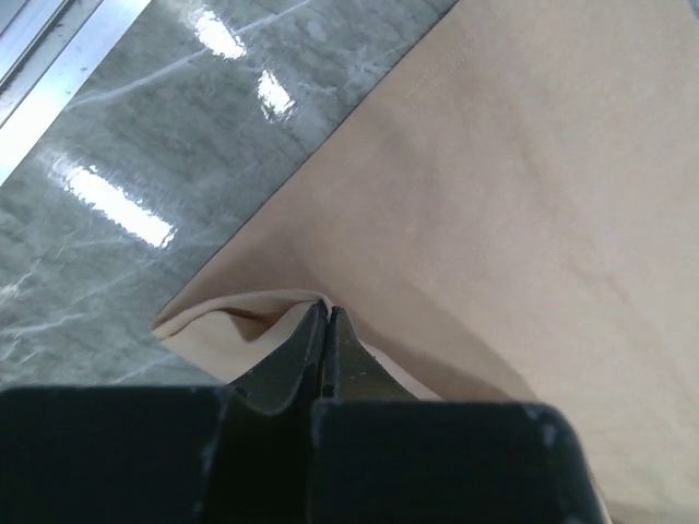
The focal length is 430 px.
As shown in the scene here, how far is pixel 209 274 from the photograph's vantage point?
223 millimetres

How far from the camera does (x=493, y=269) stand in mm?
268

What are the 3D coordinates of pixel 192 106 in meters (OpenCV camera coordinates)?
(-0.070, -0.072, 0.192)

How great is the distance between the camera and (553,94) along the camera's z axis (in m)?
0.235

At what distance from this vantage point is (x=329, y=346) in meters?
0.108

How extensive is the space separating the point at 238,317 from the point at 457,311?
13.6cm

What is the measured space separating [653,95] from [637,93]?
0.013 metres

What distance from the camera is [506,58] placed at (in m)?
0.221

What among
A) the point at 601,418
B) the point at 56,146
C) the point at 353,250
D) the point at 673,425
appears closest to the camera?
the point at 56,146

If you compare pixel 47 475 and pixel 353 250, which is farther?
pixel 353 250

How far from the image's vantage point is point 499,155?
0.789ft

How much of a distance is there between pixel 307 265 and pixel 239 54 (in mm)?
108

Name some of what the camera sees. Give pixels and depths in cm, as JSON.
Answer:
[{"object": "table", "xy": [132, 164], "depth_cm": 19.5}]

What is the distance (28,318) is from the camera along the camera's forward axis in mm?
208

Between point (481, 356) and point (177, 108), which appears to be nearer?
point (177, 108)

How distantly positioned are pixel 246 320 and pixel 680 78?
0.291 meters

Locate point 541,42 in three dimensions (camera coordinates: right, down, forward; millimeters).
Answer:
(102, -117, 222)

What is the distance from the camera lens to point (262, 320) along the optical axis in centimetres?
23.7
